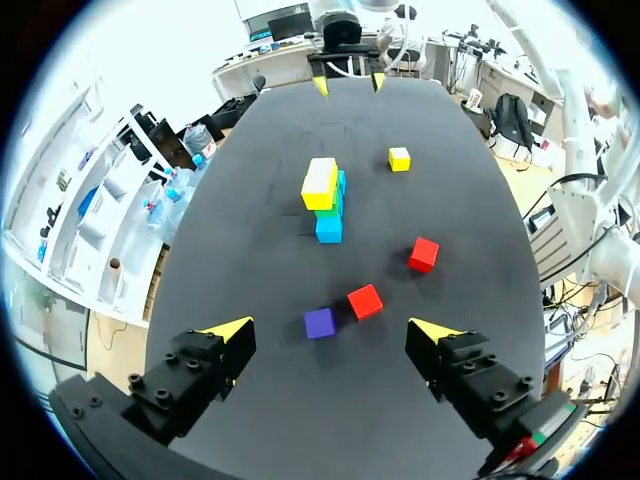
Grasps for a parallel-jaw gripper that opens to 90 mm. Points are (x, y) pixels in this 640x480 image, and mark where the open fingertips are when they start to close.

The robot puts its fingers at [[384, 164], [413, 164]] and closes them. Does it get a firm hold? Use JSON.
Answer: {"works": true}

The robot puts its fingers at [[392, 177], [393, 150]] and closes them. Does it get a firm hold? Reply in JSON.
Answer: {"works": true}

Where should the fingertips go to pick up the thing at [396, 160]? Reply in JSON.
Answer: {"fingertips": [[384, 164], [411, 162]]}

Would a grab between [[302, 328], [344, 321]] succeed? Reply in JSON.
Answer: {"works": true}

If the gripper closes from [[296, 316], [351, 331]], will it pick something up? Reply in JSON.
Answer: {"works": true}

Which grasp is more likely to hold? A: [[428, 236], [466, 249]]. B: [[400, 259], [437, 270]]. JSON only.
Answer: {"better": "B", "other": "misses"}

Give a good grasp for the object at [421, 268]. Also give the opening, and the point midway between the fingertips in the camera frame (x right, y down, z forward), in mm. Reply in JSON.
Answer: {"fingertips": [[403, 251], [438, 265]], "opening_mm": 52, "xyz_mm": [120, 18, 257]}

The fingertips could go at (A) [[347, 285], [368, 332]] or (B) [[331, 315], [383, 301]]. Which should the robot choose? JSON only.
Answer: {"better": "A", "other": "blocked"}

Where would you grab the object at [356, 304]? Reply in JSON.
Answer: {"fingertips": [[345, 314], [384, 295]]}

